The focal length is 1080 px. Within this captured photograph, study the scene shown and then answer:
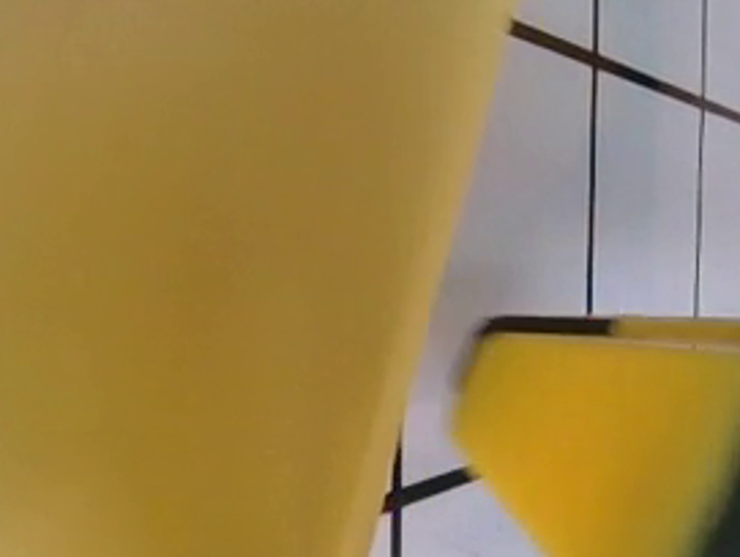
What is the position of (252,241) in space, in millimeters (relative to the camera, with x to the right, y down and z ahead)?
(-19, -6, 172)

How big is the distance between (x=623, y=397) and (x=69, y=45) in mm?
83

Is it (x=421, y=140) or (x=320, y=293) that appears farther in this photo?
(x=421, y=140)

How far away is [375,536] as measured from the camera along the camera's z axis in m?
0.207

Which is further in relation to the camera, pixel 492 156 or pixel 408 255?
pixel 492 156

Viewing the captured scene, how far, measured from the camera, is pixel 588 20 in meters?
0.290

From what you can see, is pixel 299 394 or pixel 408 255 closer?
pixel 299 394

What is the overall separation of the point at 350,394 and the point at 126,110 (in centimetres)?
7.1

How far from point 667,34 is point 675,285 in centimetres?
8.0

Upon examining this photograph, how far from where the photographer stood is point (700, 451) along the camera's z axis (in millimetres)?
113

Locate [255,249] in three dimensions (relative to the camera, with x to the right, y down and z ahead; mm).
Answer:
(-18, -4, 173)

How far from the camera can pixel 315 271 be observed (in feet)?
0.613

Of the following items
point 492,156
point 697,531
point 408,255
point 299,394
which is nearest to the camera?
point 697,531

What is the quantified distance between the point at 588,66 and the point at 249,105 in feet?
0.474

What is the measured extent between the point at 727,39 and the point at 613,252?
0.138 meters

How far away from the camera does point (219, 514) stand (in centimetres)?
16.7

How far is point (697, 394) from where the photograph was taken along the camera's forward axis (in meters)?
0.114

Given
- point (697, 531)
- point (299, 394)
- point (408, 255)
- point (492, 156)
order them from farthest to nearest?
point (492, 156), point (408, 255), point (299, 394), point (697, 531)

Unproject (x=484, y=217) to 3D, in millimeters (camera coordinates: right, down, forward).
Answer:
(25, -13, 242)

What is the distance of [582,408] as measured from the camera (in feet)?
0.408

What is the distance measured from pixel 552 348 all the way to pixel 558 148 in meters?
0.155

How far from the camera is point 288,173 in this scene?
0.180 metres

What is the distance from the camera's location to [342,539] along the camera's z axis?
0.195 m
